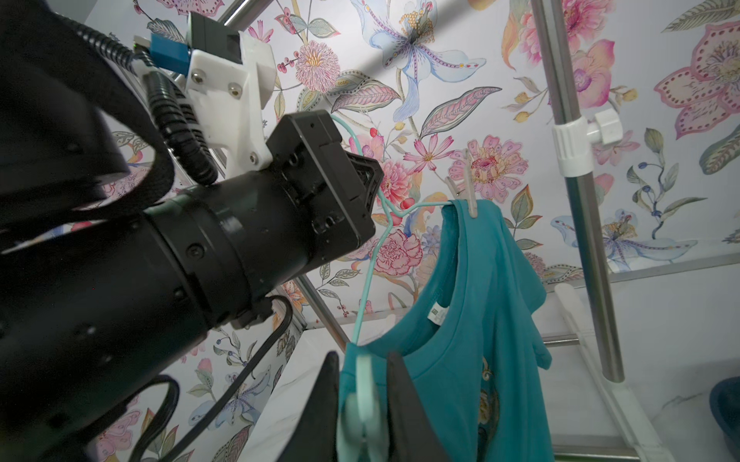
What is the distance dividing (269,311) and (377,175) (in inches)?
5.03

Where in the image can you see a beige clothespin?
(469,196)

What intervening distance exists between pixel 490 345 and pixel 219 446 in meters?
0.75

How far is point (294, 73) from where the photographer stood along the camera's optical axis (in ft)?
1.84

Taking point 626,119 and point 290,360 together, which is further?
point 290,360

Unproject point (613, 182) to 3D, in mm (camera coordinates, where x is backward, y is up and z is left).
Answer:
(-503, 71, -491)

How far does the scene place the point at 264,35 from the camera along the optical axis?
54.3 cm

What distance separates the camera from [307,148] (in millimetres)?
112

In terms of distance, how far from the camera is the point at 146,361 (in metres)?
0.08

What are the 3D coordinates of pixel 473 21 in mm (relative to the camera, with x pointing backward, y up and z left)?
(-444, 322, -194)

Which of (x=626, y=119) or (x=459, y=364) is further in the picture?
(x=626, y=119)

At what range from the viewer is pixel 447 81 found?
0.49 metres

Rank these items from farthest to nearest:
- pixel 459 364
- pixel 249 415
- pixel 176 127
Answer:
pixel 249 415 → pixel 459 364 → pixel 176 127

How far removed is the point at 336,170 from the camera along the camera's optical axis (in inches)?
4.61

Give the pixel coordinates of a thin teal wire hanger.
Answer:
(370,272)

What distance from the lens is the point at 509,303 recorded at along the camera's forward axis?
262 mm

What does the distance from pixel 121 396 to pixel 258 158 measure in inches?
3.77

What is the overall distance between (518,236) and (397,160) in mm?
326

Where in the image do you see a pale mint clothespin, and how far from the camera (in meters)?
(363, 400), 0.077 meters

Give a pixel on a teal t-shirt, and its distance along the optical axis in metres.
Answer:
(481, 319), 0.222 metres

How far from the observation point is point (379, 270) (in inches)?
29.42
